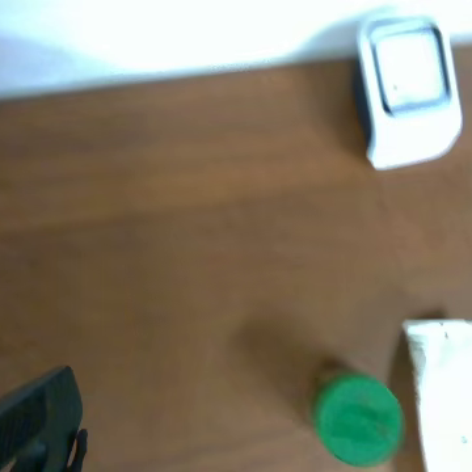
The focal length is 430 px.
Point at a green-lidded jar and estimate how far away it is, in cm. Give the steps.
Pixel: (358, 412)
Edges: (314, 419), (403, 419)
Apparent size = 403 − 314 = 89 px
Physical size ≈ 7.0 cm
Distance = focal length × physical size ÷ apparent size = 430 × 7.0 ÷ 89 = 33.8 cm
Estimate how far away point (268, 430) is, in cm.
39.9
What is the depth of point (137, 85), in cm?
47.1
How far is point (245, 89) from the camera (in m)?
0.478
